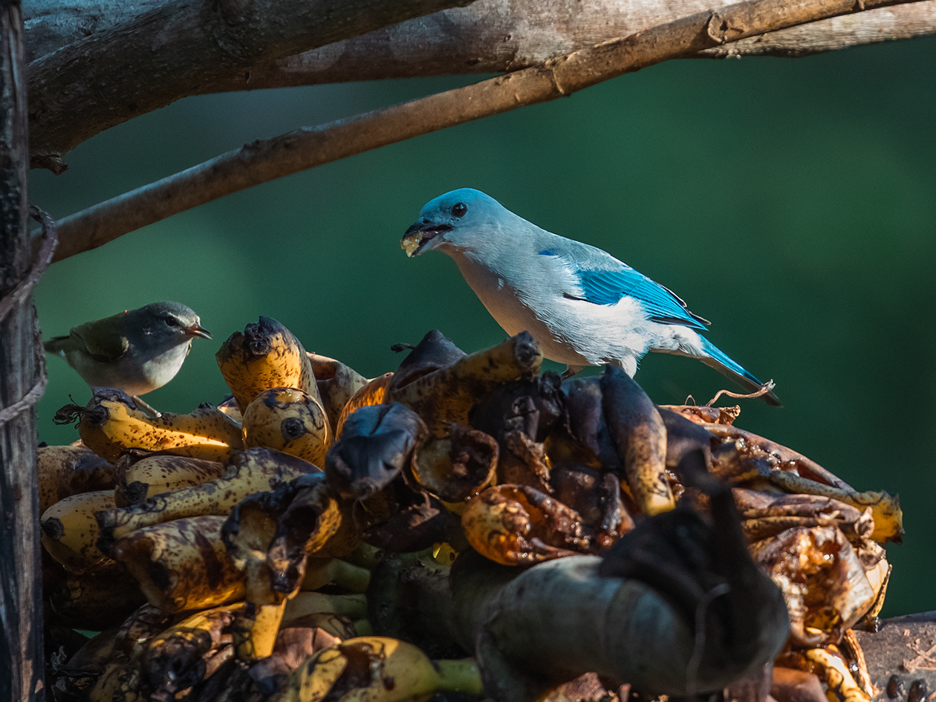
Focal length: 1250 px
Input: Jaw opening for the small olive-green bird in m?
Output: Looks like 0.041m.
Input: What would a ruler say the blue-gray tanager at <563, 290> is, lengthwise in m?
Output: Somewhere around 0.150m.
Input: Edge to edge, how wide is the blue-gray tanager at <563, 290> in m?
Output: Looks like 0.041m.
Input: Please compute the straight-line distance between the small olive-green bird at <132, 347> and the blue-gray tanager at <563, 290>. Report lengths in m.
Output: They're about 0.239m apart.
Input: Estimate the camera's range to the blue-gray tanager at <563, 290>. Report lengths in m.
Output: About 0.463m from the camera.
